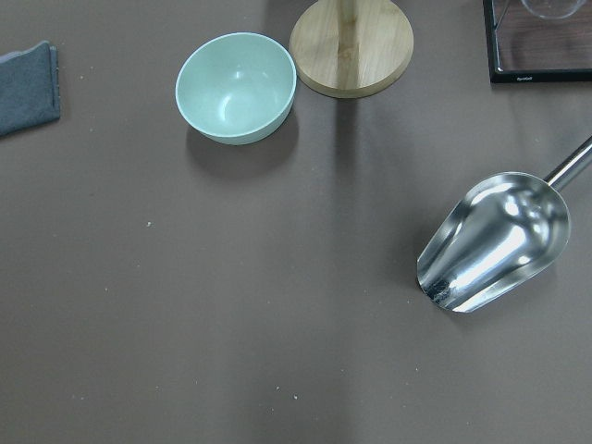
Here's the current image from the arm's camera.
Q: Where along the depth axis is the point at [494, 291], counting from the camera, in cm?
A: 39.2
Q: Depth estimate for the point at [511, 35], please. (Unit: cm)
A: 48.9
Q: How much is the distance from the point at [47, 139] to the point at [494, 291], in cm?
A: 54.6
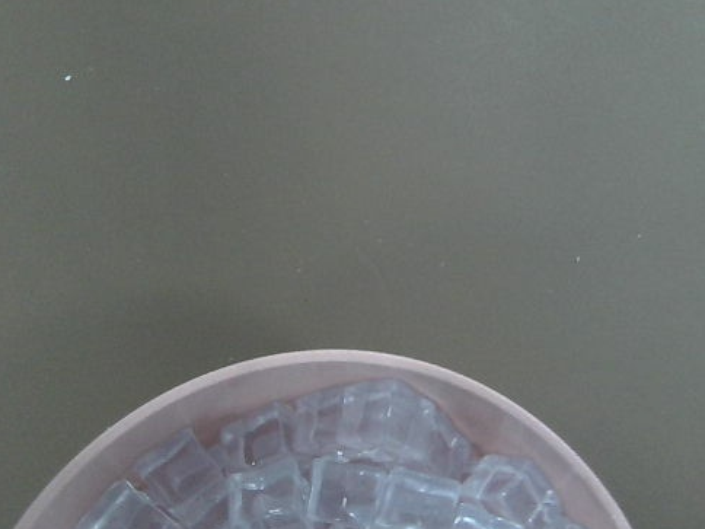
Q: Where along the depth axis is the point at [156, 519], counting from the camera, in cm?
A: 21.7
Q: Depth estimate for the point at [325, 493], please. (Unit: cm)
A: 22.1
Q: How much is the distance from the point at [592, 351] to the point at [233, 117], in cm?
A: 19.3
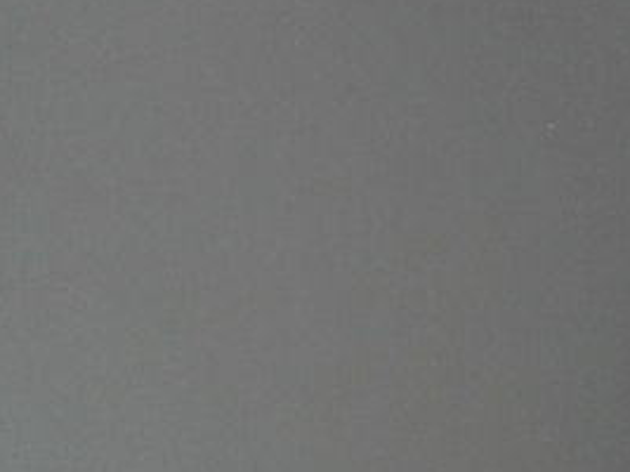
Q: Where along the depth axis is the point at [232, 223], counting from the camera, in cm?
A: 36.6
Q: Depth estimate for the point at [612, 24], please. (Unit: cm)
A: 36.0
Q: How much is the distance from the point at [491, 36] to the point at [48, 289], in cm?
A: 16.9
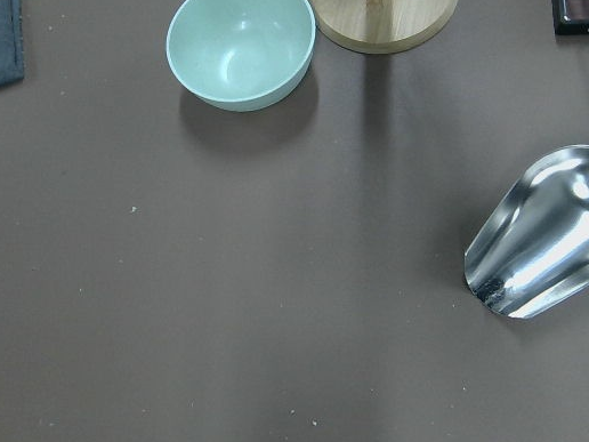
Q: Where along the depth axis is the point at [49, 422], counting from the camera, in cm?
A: 45.1
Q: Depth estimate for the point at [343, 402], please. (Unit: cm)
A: 41.6
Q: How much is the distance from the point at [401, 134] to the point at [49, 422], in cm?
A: 38.7
